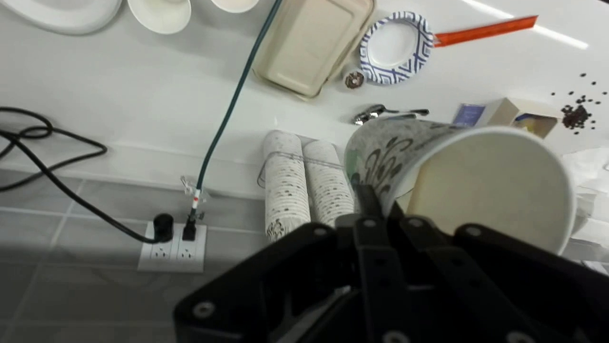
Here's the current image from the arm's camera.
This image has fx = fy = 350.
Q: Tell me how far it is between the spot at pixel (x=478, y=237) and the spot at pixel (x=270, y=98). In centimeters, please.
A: Roughly 72.0 cm.
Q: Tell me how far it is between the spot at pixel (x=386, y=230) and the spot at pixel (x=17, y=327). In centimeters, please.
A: Roughly 63.1 cm.
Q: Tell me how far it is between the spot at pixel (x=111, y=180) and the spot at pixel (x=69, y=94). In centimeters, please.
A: Roughly 19.4 cm.
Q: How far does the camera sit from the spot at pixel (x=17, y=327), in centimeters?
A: About 51.2 cm.
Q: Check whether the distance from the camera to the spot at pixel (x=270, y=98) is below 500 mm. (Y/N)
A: N
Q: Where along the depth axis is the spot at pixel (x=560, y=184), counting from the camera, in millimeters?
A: Its depth is about 151 mm.
